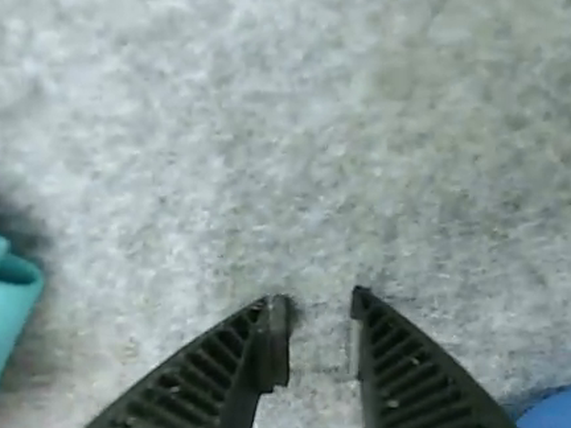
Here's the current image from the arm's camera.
- How far does the spot at <567, 210> lie from the point of view of this shot?
A: 4 inches B: 2 inches
- A
- How far does the spot at <89, 163> lie from the point of view of this shot?
A: 2 inches B: 4 inches
- B
- How far does the spot at <358, 99> lie from the point of view of this shot?
A: 3 inches B: 2 inches
- A
- How far does the spot at <32, 251> lie from the point of view of this shot?
A: 4 inches B: 3 inches
- A
- How far does the spot at <68, 24> lie from the point of view of this shot?
A: 7 inches B: 3 inches C: 5 inches
- B
- How far does the spot at <263, 159> lie from the point of view of this shot?
A: 8 inches B: 1 inch C: 4 inches D: 2 inches
- C
- How much distance separates the camera from the spot at <435, 180>?
A: 4 inches B: 12 inches C: 7 inches D: 23 inches
- A
